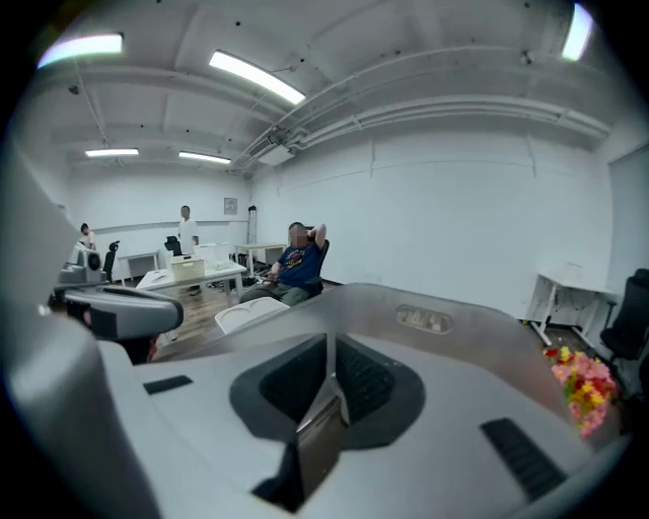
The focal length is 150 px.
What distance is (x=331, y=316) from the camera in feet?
0.695

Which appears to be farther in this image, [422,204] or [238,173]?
[238,173]

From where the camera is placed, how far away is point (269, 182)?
3.891 m

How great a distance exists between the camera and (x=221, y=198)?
384.0 cm

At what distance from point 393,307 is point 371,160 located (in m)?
2.677

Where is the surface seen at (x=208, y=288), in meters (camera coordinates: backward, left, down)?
(-2.477, 2.435, 0.575)

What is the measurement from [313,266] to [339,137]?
2.627 metres

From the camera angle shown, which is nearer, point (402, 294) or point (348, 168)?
point (402, 294)

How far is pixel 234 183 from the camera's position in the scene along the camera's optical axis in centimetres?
407.0

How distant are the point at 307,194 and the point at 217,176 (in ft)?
10.277

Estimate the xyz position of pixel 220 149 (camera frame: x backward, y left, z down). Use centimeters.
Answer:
(-271.7, 270.9, -264.9)

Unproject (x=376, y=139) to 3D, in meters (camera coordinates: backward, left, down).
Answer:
(-2.100, -0.727, -1.988)

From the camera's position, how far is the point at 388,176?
2.108 metres

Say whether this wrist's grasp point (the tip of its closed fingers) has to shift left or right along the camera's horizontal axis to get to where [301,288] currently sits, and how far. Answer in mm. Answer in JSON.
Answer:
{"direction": "left", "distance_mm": 277}

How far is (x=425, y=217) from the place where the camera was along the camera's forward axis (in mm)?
1903

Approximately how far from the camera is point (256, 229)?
14.889ft

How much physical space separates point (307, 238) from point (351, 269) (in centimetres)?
138.6

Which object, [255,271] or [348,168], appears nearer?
[348,168]

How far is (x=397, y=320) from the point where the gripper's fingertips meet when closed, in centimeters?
14.8

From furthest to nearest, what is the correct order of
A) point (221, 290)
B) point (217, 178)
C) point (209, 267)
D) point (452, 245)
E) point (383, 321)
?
point (217, 178) > point (221, 290) > point (452, 245) > point (209, 267) > point (383, 321)

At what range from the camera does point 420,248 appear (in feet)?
6.588

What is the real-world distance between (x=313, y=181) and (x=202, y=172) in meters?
3.427

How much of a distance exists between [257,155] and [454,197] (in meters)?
3.847

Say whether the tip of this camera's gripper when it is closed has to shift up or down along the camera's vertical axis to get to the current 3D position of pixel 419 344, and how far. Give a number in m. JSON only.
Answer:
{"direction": "down", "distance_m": 0.073}

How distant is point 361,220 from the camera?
2.485 metres

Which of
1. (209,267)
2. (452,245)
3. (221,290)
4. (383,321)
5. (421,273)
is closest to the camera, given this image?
(383,321)

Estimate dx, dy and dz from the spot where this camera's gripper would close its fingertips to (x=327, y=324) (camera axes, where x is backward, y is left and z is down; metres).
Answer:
(-0.097, 0.001, 0.039)
